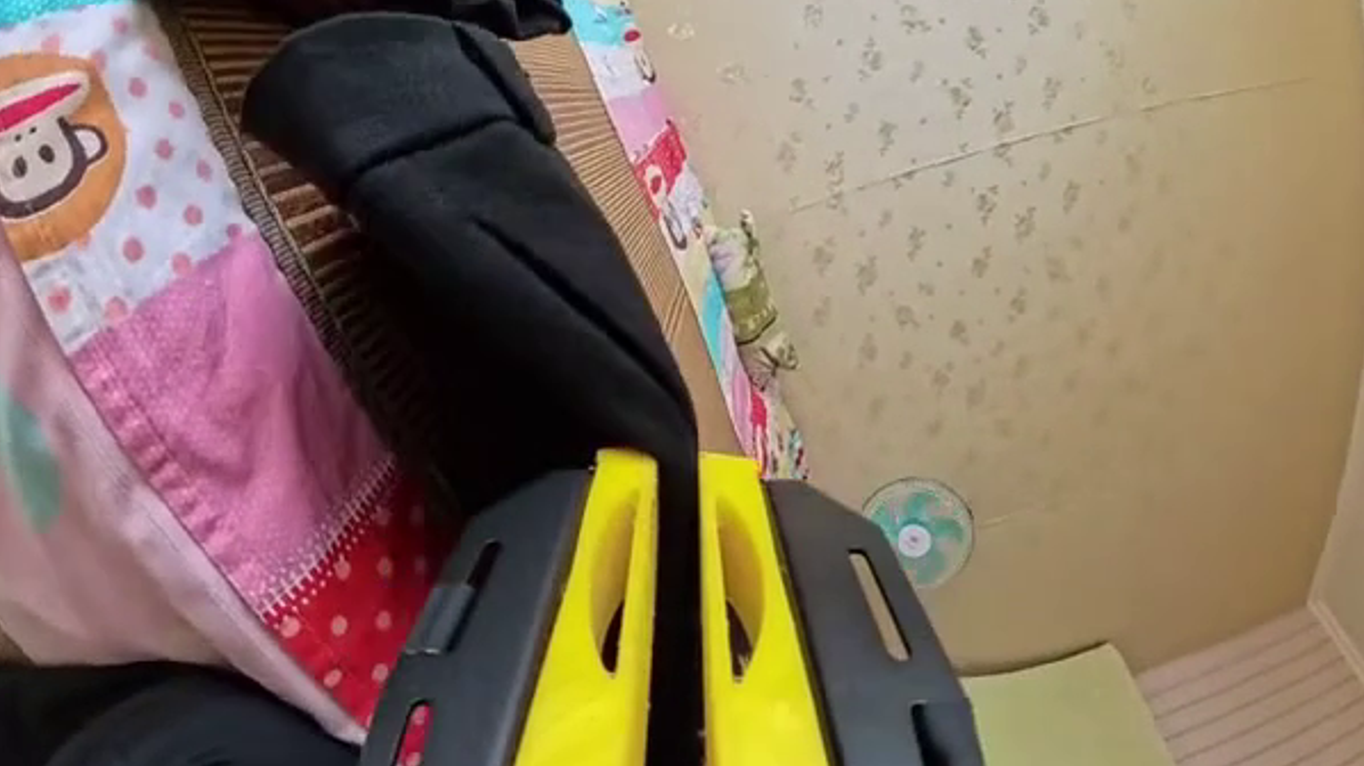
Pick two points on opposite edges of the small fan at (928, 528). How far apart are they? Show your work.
Real size ≈ 37.3 cm
Opposite edges: (897, 482), (956, 569)
Apparent size = sqrt((956 - 897)^2 + (569 - 482)^2) = 105 px
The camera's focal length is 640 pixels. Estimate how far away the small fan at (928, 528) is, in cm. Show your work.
Distance from the camera = focal length * real size / apparent size = 640 * 37.3 / 105 = 227.4 cm
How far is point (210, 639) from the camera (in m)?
0.26
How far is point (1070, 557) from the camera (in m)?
2.57
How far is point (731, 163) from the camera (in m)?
1.88
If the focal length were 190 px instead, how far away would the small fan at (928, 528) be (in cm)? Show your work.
Distance from the camera = focal length * real size / apparent size = 190 * 37.3 / 105 = 67.5 cm
